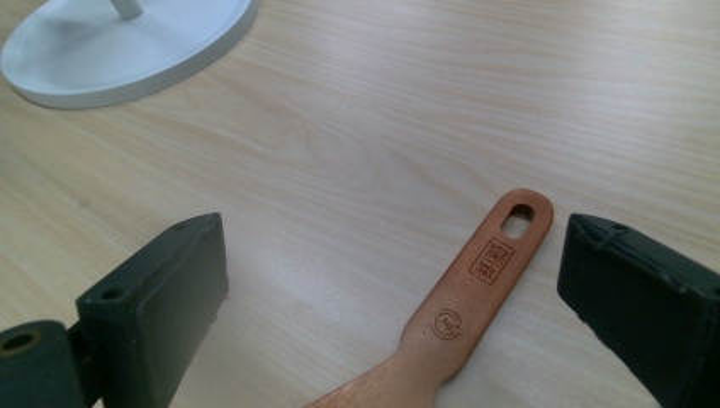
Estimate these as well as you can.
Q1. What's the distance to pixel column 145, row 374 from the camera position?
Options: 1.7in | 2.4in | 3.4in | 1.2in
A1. 2.4in

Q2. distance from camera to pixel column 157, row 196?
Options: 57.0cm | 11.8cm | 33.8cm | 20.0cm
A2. 20.0cm

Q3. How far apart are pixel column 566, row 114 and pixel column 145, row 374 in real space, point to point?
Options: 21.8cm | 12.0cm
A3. 21.8cm

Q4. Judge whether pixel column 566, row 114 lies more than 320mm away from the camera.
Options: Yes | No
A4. No

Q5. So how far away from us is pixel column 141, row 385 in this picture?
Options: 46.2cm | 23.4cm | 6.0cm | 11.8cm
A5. 6.0cm

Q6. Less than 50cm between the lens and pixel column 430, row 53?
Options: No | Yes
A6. Yes

